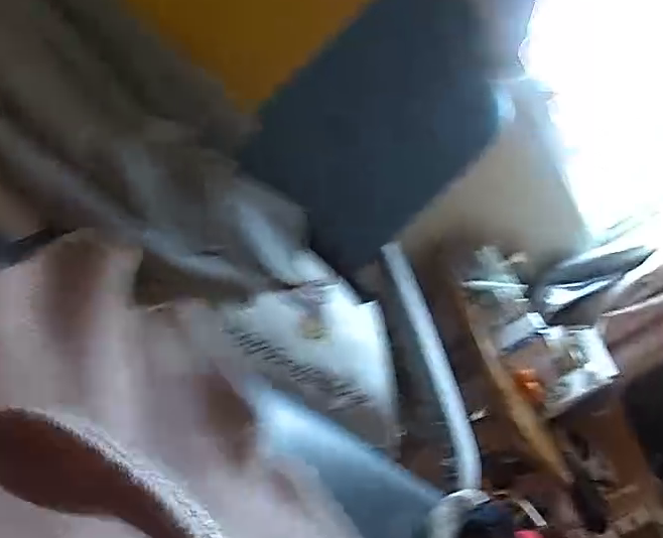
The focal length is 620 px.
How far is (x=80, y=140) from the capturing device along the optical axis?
0.537 metres

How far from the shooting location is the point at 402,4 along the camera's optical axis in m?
0.857

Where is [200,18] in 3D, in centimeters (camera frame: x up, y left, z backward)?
(31.7, 14.8, -71.9)

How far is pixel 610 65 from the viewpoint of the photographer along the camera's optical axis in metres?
1.309

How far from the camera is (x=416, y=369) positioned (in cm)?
99.7

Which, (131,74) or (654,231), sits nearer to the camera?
(131,74)

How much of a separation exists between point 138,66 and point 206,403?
481 millimetres

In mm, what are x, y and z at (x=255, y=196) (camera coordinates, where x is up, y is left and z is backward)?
(91, 93, -776)

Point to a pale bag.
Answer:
(311,358)

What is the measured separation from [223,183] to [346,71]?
279 millimetres

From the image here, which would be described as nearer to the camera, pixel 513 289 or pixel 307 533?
pixel 307 533

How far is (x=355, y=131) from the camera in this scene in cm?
93.8

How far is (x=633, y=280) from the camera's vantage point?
1.714 m

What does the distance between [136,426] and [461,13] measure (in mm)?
863

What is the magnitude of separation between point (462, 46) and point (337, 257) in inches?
16.48

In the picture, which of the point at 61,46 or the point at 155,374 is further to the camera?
the point at 61,46

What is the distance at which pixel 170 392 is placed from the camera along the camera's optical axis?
12.58 inches

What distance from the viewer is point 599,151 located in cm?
150.8
